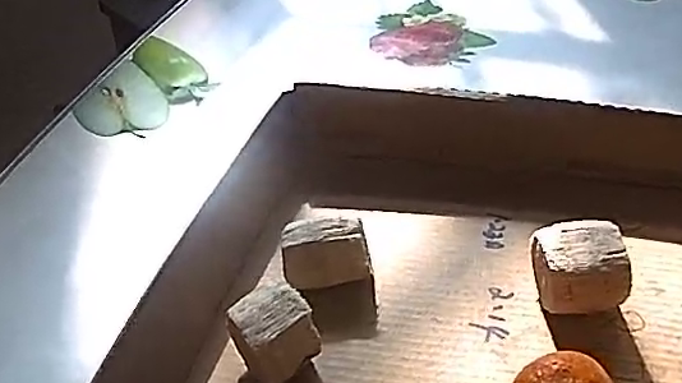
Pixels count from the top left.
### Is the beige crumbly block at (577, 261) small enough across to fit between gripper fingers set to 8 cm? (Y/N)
Y

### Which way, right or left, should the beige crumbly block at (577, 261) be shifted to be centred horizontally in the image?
Left

